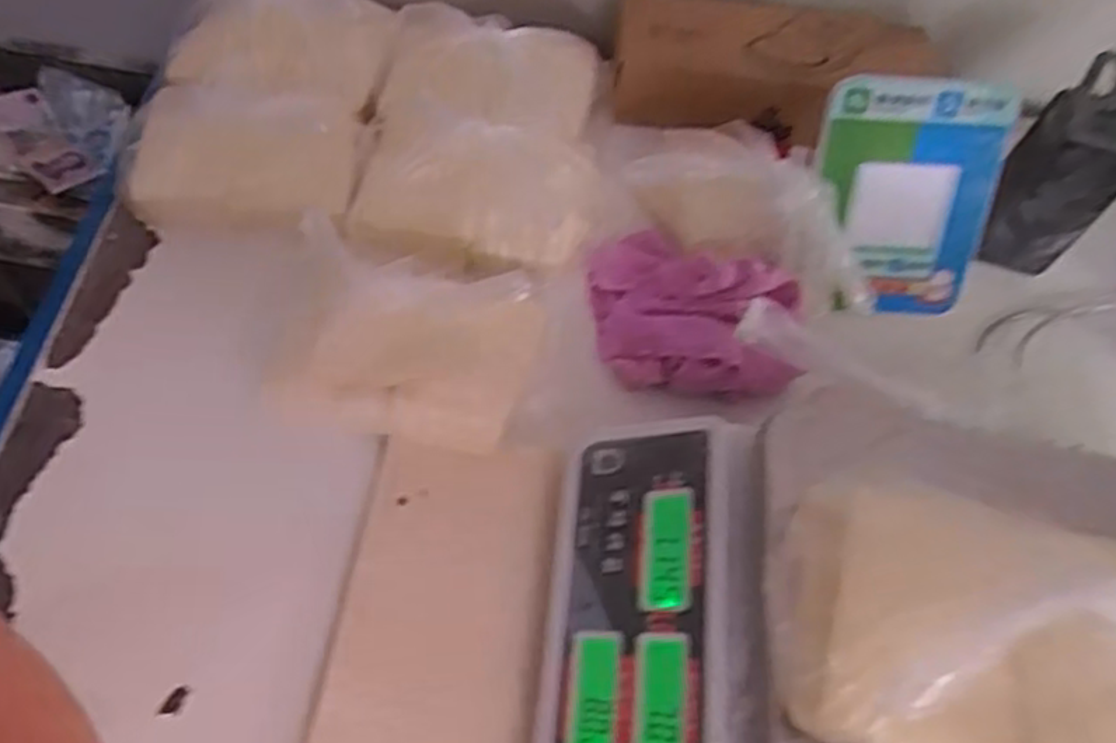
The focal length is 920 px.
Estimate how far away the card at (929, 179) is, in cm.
59.4
